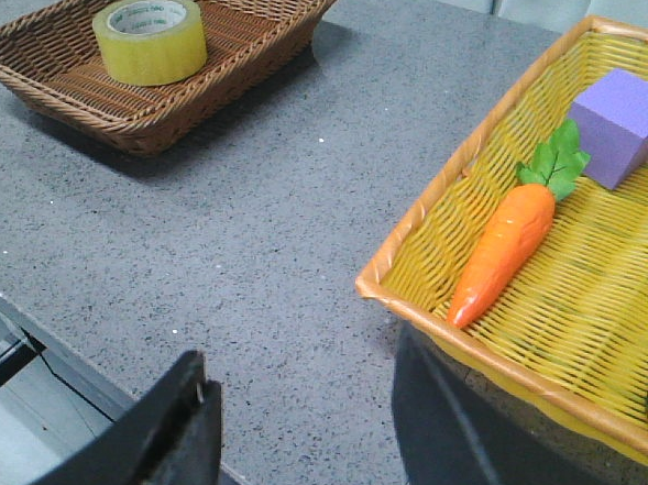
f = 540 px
Horizontally in the image, which side of the toy carrot @ column 505, row 245 is the gripper on?
=> left
what move in the camera's directions, left/right, up/down and forward/back, gets the yellow basket @ column 428, row 267 to where the toy carrot @ column 505, row 245 is? [millimetres] Count right and up and forward as positive.
=> (55, 14, 12)
